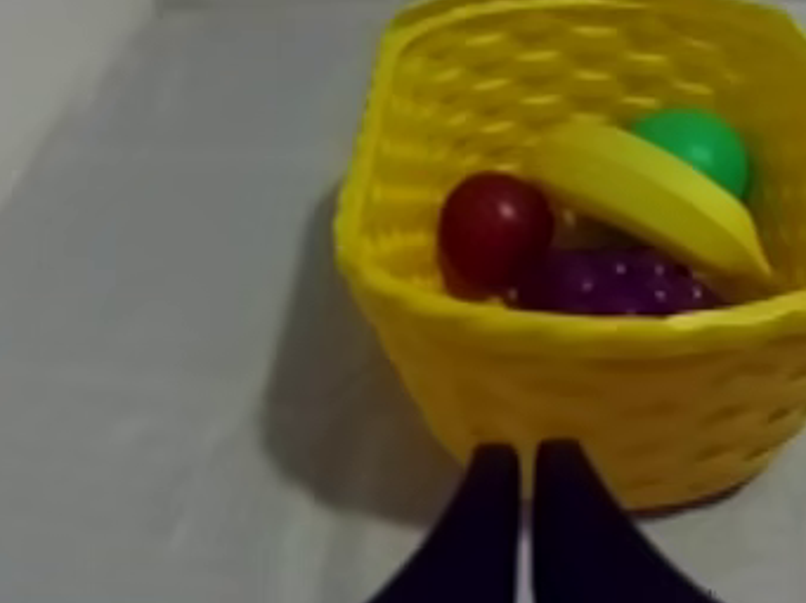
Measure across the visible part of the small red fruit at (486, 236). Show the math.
True size ≈ 5.1 cm
Endpoints: (438, 236), (554, 236)
Size in pixels = 554 - 438 = 116 px
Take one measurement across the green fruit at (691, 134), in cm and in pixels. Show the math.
True size ≈ 5.2 cm
Endpoints: (656, 112), (752, 173)
Size in pixels = √((752 - 656)² + (173 - 112)²) = 114 px
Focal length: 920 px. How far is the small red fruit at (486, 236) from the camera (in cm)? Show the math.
Depth = focal length × true size / size in pixels = 920 × 5.1 / 116 = 40.4 cm
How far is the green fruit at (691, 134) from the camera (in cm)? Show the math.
Depth = focal length × true size / size in pixels = 920 × 5.2 / 114 = 42.0 cm
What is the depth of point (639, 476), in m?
0.293
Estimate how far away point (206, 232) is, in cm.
47.7
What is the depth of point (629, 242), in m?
0.398
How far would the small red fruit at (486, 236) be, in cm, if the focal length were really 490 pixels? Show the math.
Depth = focal length × true size / size in pixels = 490 × 5.1 / 116 = 21.5 cm
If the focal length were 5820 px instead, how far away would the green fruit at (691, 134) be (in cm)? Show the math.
Depth = focal length × true size / size in pixels = 5820 × 5.2 / 114 = 265.5 cm
